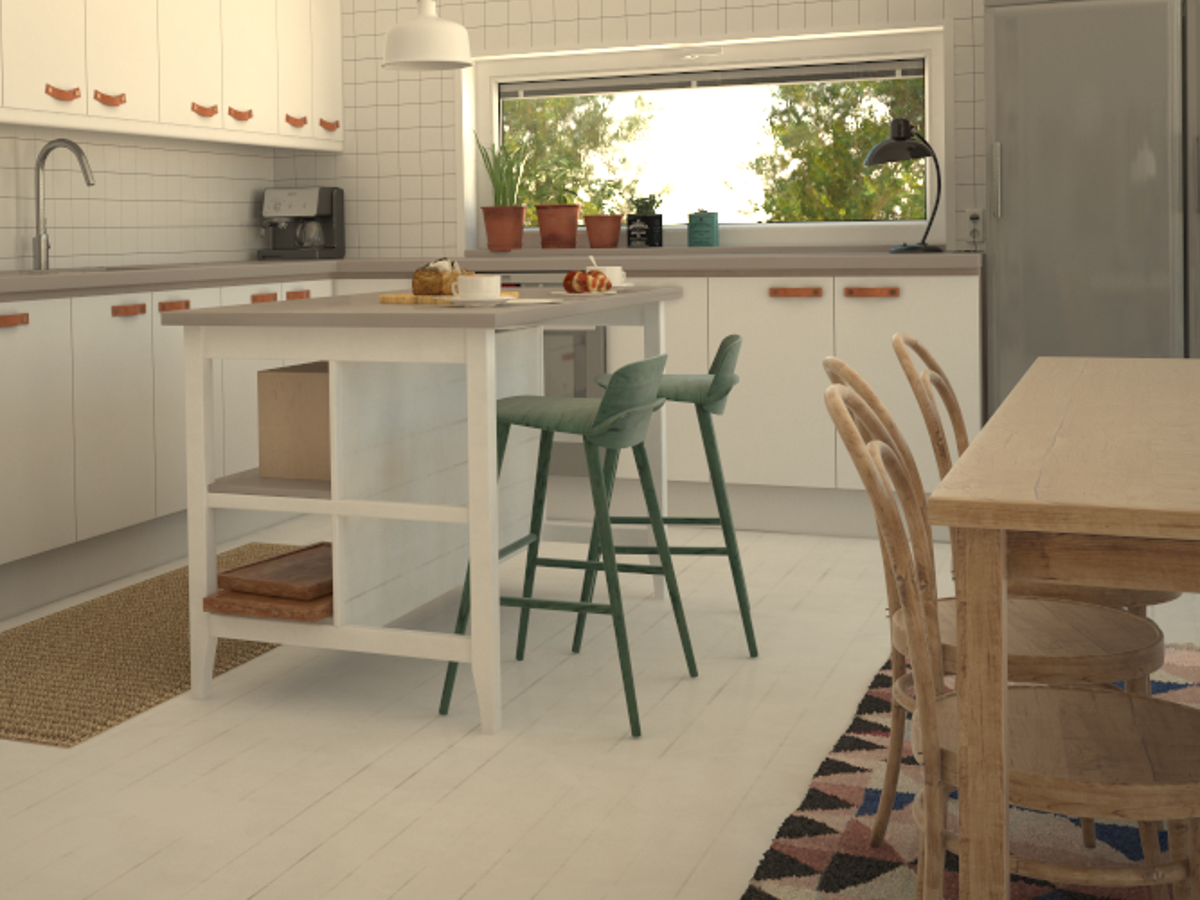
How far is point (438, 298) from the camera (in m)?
3.778
